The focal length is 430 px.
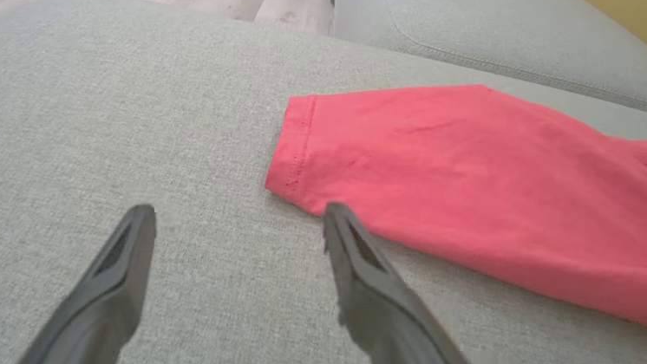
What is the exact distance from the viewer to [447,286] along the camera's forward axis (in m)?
0.23

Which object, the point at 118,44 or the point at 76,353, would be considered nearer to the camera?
the point at 76,353

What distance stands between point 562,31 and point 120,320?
2.755ft

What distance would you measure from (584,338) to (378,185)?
0.12m

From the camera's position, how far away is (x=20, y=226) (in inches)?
7.21

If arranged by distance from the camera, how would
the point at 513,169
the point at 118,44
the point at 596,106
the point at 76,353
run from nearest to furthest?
the point at 76,353 → the point at 513,169 → the point at 118,44 → the point at 596,106

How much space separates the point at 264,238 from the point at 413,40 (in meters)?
0.53

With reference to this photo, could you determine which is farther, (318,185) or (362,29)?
(362,29)

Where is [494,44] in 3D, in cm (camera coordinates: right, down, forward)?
(24.7, -20.3, 67.7)

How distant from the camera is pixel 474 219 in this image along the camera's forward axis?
24.2 centimetres

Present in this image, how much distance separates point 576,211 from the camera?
0.27 m

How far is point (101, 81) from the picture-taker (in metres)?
0.28

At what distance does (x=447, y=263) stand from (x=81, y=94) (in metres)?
0.25

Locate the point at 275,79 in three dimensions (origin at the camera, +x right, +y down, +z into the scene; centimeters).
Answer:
(-3.9, -8.3, 34.1)

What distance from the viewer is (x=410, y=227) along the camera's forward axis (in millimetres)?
229

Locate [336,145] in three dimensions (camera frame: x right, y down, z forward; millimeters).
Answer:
(7, -21, 249)

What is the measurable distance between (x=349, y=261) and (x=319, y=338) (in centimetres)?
11.5

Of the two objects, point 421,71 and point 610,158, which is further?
point 421,71

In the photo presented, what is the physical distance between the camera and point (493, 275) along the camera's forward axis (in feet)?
0.77

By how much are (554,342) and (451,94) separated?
160 millimetres

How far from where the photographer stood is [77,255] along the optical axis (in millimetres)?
182

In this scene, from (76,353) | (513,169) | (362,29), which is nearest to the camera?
(76,353)

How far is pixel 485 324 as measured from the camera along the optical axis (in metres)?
0.22
